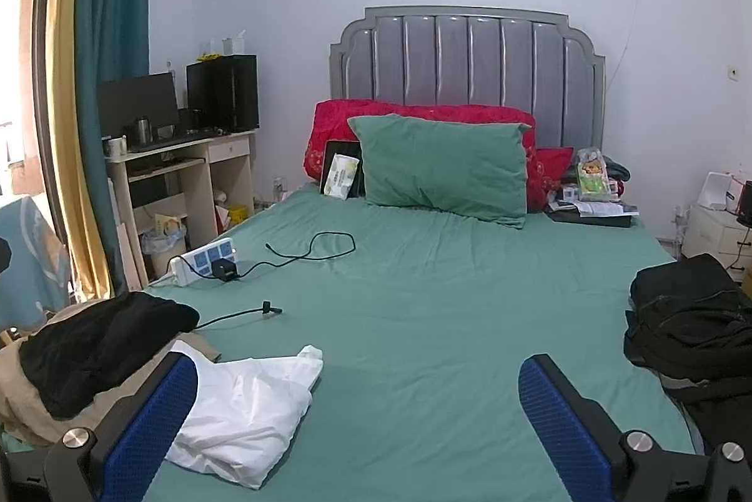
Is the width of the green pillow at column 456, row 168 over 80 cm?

no

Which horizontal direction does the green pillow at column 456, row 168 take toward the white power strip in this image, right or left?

left

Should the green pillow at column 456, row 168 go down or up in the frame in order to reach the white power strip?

down

